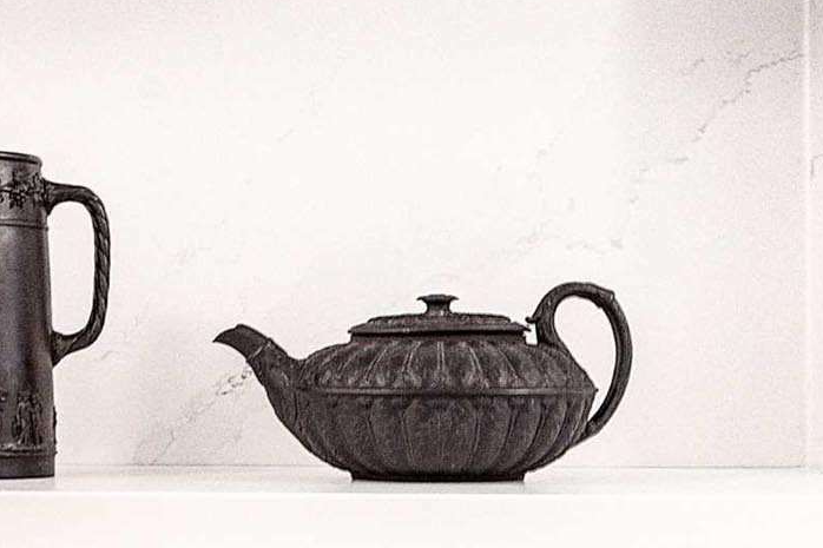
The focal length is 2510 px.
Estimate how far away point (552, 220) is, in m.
1.569
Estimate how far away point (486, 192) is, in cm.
157.1
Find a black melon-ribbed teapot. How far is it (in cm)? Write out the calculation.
Position in the image: (441, 389)
Endpoints: (270, 398), (626, 381)
Apparent span = sqrt((626 - 270)^2 + (398 - 381)^2) = 356 px
Real span ≈ 18.6 cm
Depth = focal length * real span / apparent span = 2510 * 18.6 / 356 = 131.1 cm
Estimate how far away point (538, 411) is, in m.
1.303
